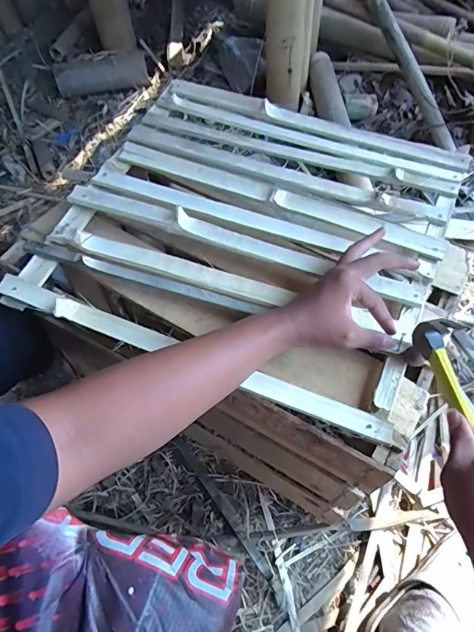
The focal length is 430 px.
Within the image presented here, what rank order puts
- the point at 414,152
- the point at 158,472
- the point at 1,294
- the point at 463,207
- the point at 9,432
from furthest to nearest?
the point at 463,207
the point at 158,472
the point at 414,152
the point at 1,294
the point at 9,432

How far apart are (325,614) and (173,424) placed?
52.3 cm

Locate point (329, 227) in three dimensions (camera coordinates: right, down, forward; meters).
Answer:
(0.131, -0.124, 0.606)

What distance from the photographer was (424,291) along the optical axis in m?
0.539

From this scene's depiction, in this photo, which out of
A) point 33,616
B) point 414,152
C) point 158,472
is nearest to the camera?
point 33,616

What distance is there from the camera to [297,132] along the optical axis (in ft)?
2.277

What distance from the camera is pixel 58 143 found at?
3.970 feet

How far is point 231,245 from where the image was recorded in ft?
1.899

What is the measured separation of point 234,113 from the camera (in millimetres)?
719

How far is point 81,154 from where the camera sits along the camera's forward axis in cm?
119.3

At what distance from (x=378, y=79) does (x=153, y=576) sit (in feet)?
4.477

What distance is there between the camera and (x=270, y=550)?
2.360ft

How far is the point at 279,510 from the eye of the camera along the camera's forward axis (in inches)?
29.71

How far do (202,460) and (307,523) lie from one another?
0.738ft

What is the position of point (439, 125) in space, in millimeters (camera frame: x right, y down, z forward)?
(533, -500, 1135)

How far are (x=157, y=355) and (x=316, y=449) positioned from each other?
231mm

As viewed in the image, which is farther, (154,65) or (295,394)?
(154,65)

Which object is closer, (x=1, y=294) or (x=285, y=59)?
(x=1, y=294)

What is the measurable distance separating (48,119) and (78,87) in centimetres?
14.1

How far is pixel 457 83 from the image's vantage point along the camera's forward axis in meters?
1.188

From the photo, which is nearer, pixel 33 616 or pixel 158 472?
pixel 33 616

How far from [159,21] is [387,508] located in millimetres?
1705

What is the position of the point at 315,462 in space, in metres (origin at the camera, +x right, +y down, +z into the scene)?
(0.100, 0.188, 0.531)
